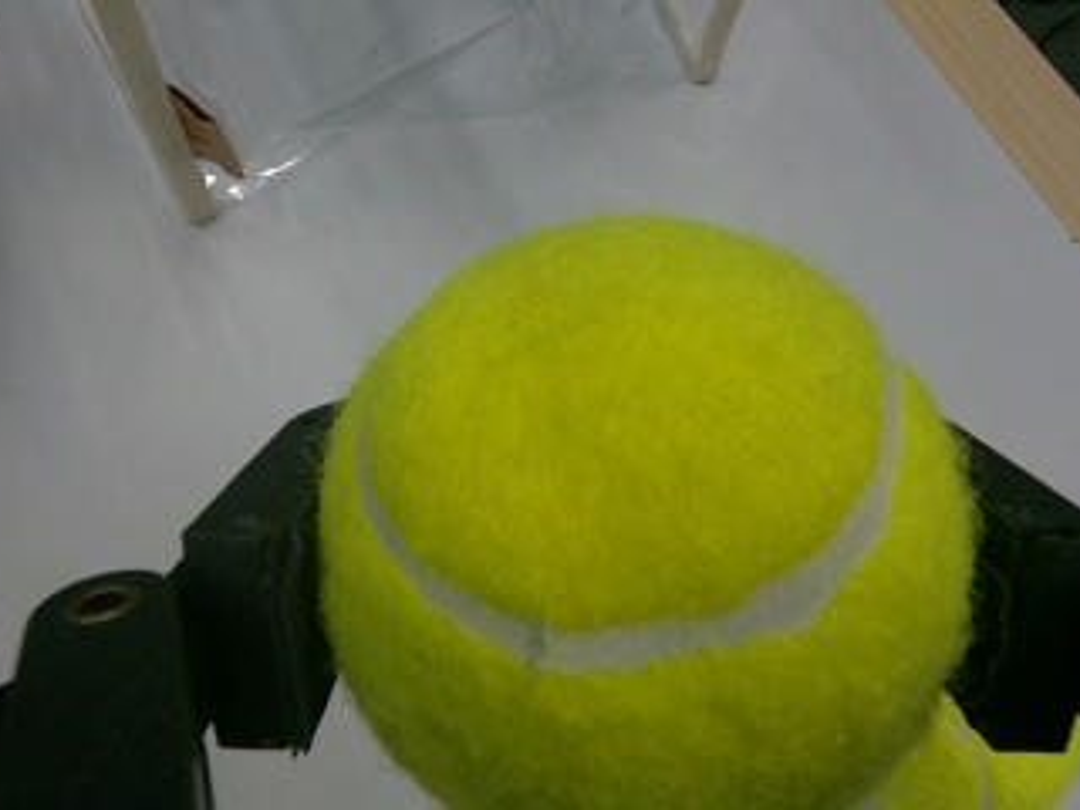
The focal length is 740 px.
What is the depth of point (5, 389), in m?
0.229
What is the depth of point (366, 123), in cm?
28.8
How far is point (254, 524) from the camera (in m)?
0.069
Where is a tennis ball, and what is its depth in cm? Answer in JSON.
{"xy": [646, 494], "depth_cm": 6.1}
